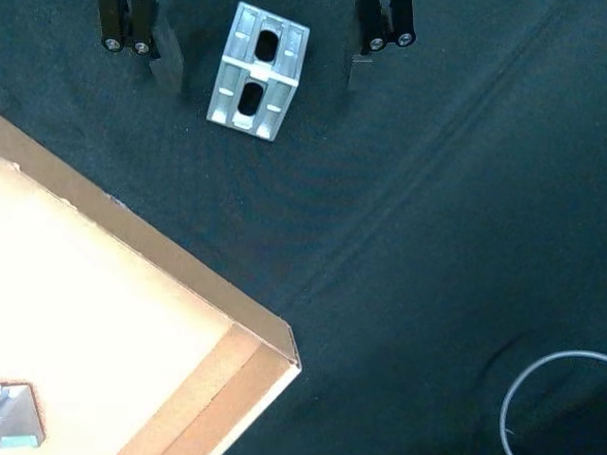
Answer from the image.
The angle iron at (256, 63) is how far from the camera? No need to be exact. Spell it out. Seventeen centimetres
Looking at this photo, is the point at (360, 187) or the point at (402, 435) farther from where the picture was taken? The point at (402, 435)
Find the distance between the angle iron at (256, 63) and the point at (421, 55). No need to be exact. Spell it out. Nine centimetres
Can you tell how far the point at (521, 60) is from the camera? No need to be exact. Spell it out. Twenty-one centimetres
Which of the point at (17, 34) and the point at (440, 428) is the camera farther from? The point at (440, 428)
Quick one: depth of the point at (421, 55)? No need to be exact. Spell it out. Twenty centimetres
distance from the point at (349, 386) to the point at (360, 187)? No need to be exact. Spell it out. Thirteen centimetres
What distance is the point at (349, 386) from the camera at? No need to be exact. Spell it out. Twenty-six centimetres
